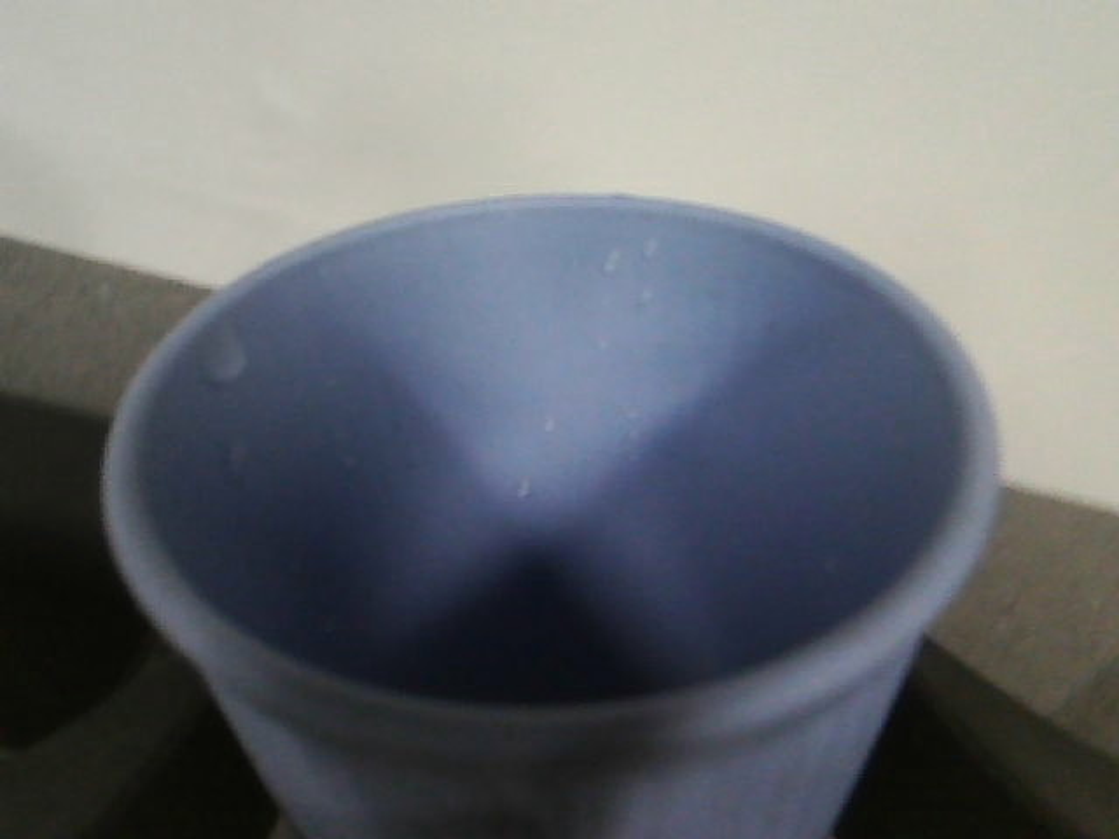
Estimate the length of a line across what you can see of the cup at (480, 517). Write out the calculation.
Real size ≈ 8.2 cm
Edges: (107, 517), (992, 517)
Apparent size = 992 − 107 = 885 px
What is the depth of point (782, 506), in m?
0.117
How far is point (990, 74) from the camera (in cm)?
31.6
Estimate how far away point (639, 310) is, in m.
0.126
